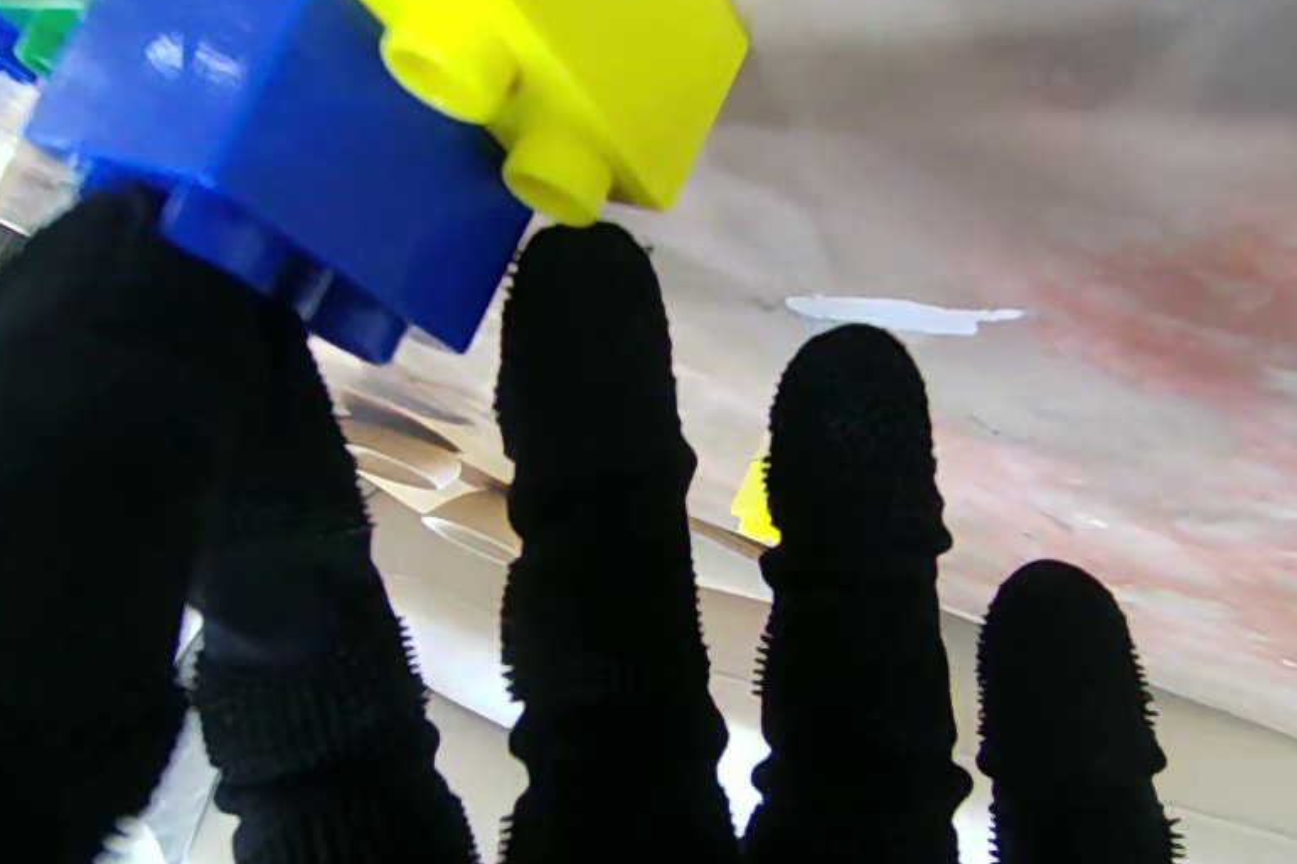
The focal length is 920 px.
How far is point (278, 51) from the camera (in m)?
0.076
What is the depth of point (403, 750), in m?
0.111
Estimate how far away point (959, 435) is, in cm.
18.2
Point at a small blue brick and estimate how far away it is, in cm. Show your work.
Pixel: (226, 96)
Opposite edges: (219, 265), (376, 20)
Span in the image = sqrt((376 - 219)^2 + (265 - 20)^2) = 291 px
Physical span ≈ 2.5 cm
Distance = focal length * physical span / span in the image = 920 * 2.5 / 291 = 7.9 cm
